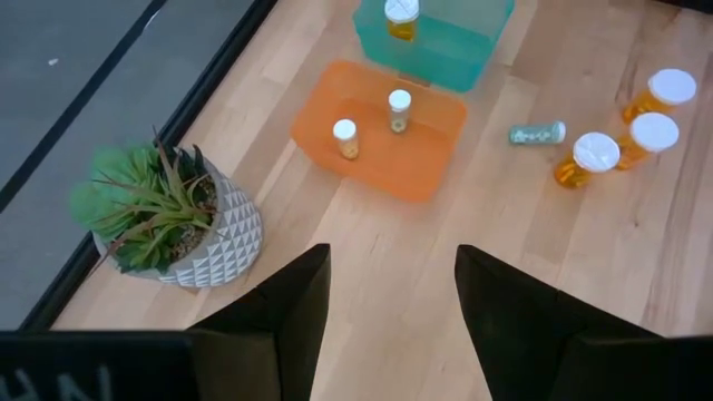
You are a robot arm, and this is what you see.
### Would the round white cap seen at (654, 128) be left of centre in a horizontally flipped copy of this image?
Yes

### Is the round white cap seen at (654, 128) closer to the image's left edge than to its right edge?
No

